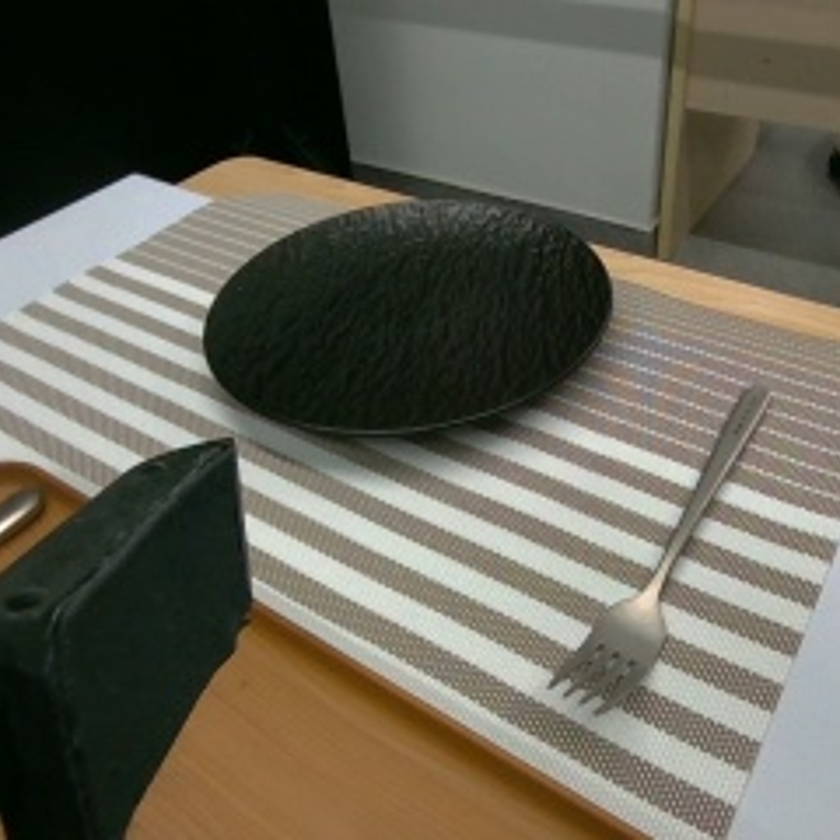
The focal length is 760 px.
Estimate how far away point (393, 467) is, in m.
0.334
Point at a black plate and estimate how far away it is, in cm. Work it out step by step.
Position in the image: (418, 313)
Edge pixels: (208, 316), (607, 316)
Span in the image = 607 − 208 = 399 px
Physical span ≈ 20.3 cm
Depth = focal length × physical span / span in the image = 760 × 20.3 / 399 = 38.7 cm
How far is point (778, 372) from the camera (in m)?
0.369
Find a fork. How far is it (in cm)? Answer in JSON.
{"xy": [614, 659], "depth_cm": 26.2}
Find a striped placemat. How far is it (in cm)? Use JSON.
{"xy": [449, 544], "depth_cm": 30.2}
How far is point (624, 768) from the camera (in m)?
0.235
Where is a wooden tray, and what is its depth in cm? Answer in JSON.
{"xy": [313, 757], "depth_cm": 23.9}
